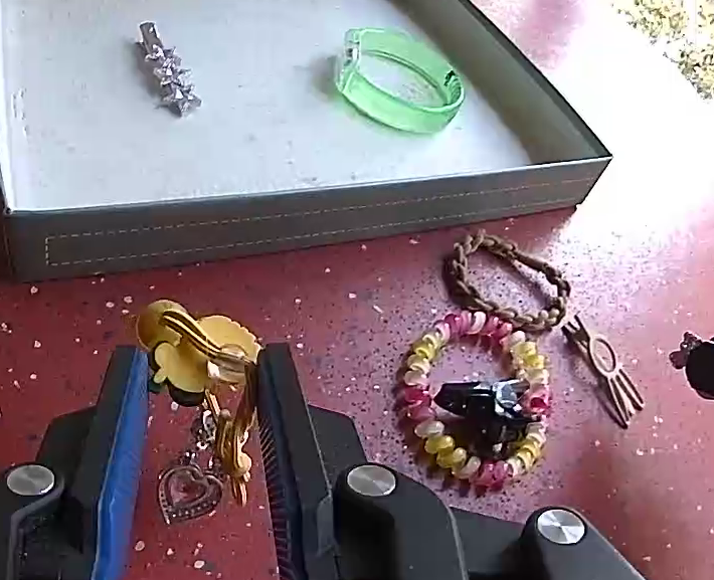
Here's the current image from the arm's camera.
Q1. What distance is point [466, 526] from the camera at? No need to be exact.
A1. Point [466, 526] sits about 8 centimetres away.

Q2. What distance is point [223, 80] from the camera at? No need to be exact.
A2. Point [223, 80] sits about 28 centimetres away.

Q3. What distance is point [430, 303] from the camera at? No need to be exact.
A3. Point [430, 303] sits about 25 centimetres away.

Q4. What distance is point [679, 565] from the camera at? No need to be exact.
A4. Point [679, 565] sits about 22 centimetres away.

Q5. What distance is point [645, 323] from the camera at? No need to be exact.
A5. Point [645, 323] sits about 30 centimetres away.

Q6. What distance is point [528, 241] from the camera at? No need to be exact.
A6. Point [528, 241] sits about 30 centimetres away.

